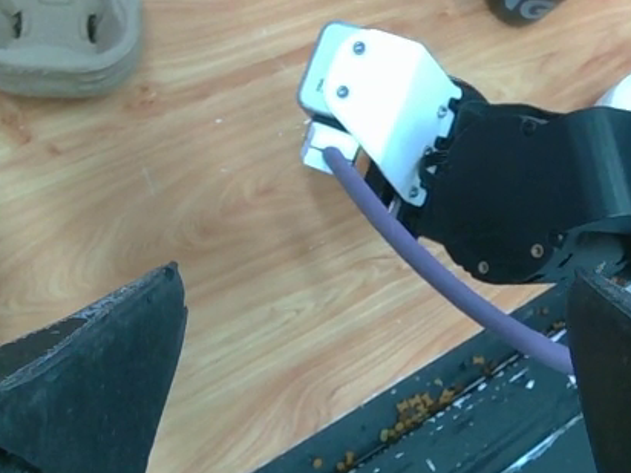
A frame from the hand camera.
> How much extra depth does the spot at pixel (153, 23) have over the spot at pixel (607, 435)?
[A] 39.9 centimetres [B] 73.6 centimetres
A
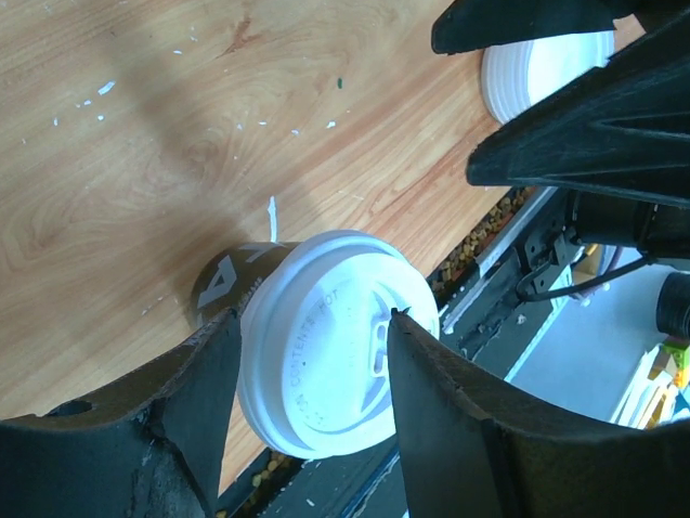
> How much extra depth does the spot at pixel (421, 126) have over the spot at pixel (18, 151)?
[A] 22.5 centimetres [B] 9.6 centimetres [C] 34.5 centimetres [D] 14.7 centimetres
D
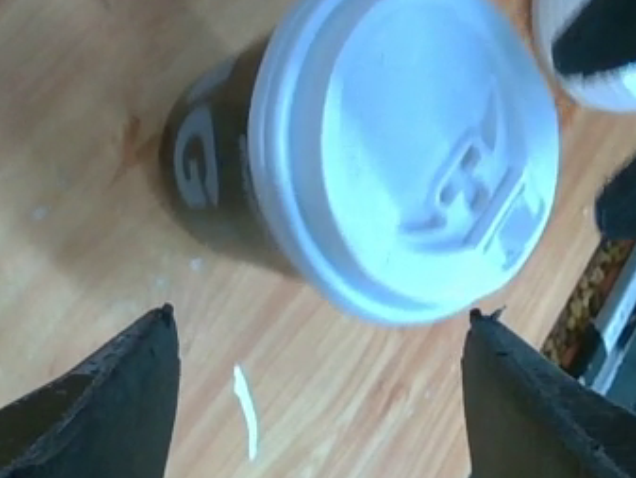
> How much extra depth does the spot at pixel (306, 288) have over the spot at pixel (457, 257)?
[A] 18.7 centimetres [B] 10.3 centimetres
B
